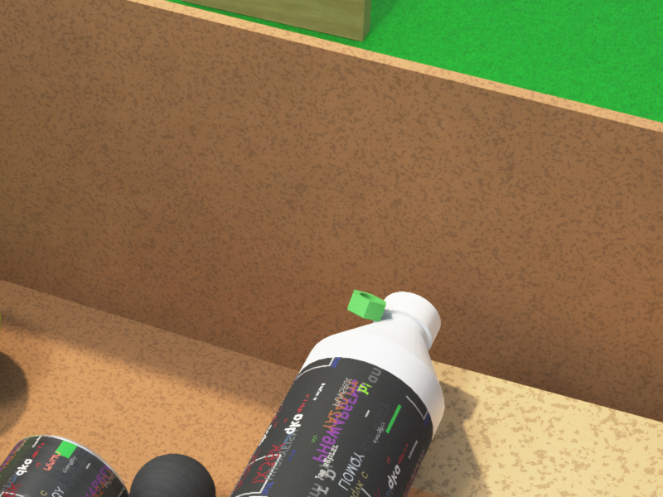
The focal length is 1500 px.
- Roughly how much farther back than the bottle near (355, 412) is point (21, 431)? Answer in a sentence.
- Relative to the camera, point (21, 431) is deeper than the bottle near (355, 412) by 6.6 inches.
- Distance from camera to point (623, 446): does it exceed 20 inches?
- yes
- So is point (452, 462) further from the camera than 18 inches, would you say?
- yes
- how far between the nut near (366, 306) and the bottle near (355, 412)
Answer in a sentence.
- In the real scene, the nut near (366, 306) and the bottle near (355, 412) are separated by 2.9 inches, point to point.
